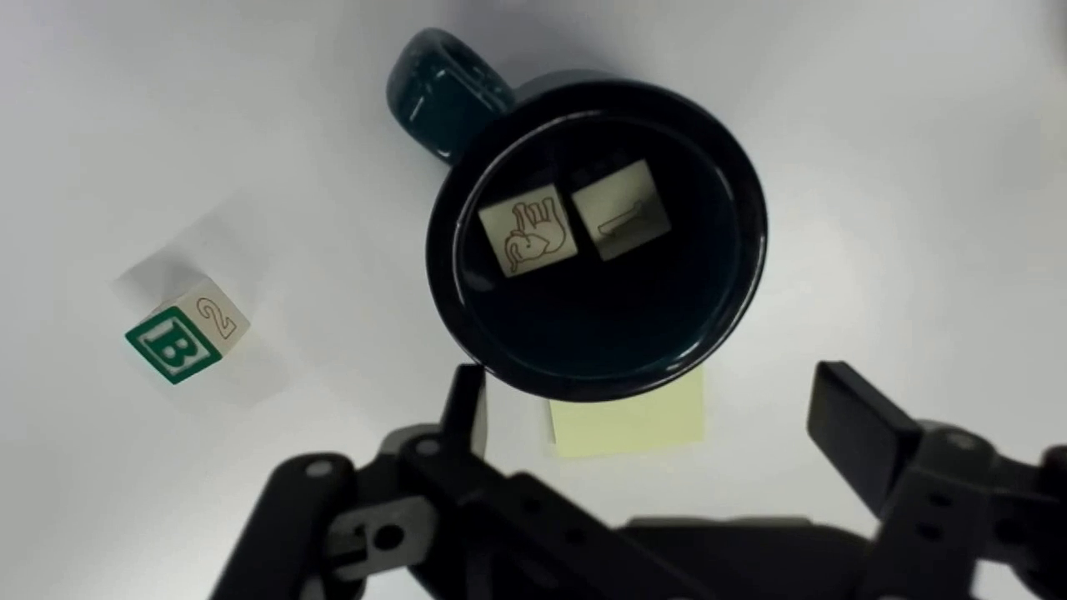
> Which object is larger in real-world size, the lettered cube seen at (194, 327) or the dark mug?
dark mug
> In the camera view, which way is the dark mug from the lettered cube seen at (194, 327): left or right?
right
